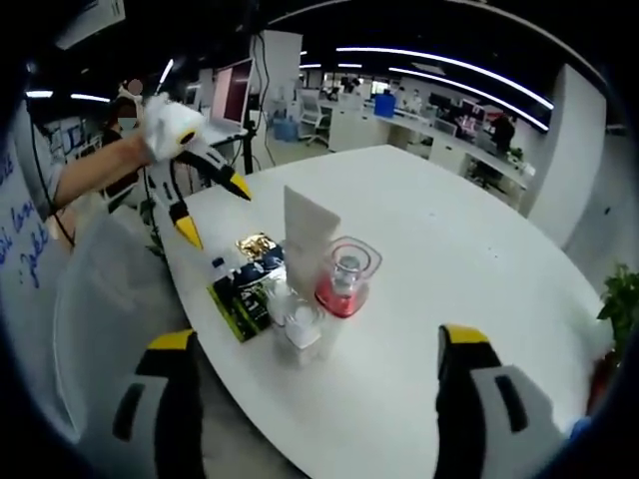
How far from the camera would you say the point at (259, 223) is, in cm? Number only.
43.1
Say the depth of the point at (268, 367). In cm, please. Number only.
21.5
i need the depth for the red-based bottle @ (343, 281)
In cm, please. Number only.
14.2
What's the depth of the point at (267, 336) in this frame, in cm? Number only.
24.7
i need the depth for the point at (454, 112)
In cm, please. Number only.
302.0
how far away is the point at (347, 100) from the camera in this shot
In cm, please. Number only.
251.1
